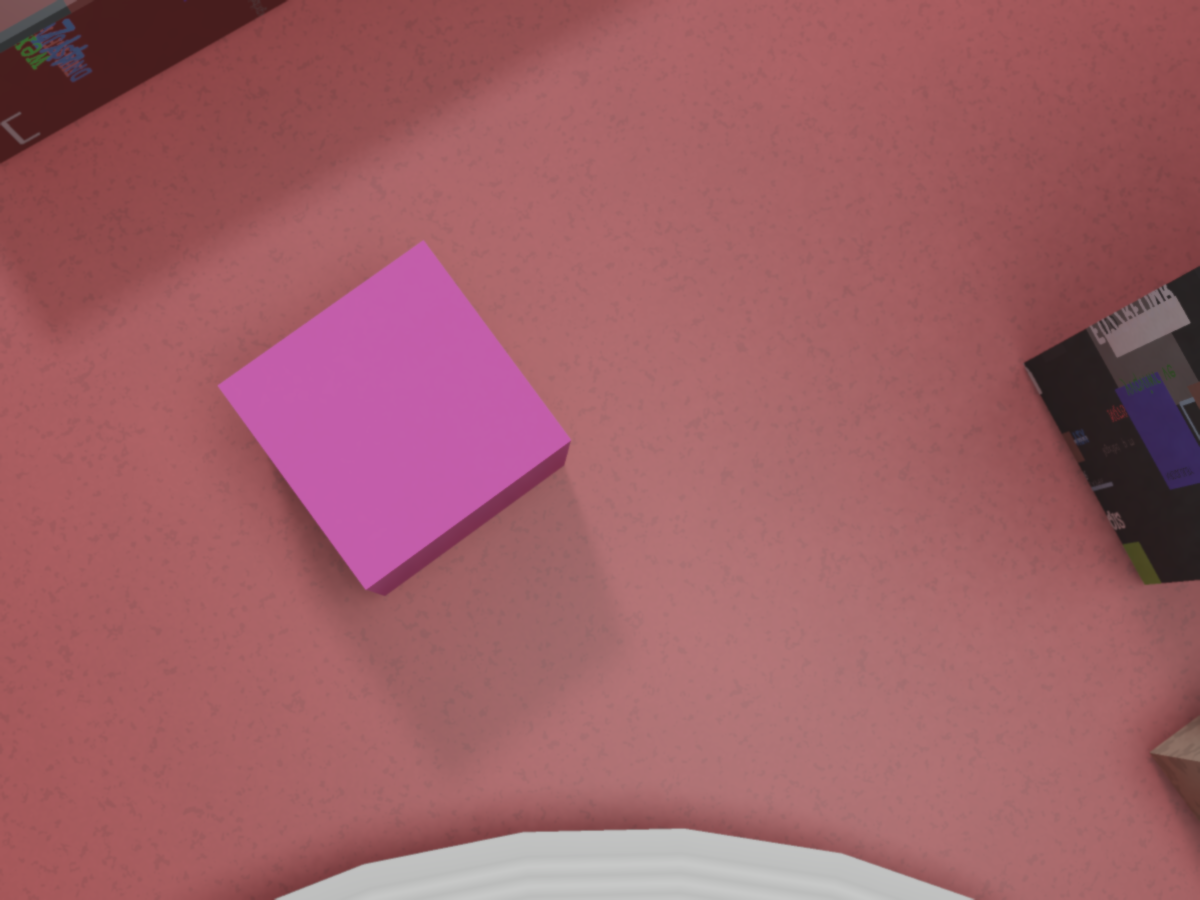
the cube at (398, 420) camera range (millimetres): 231
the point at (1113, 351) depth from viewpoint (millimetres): 234
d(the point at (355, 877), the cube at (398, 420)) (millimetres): 63
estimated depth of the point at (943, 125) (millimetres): 273
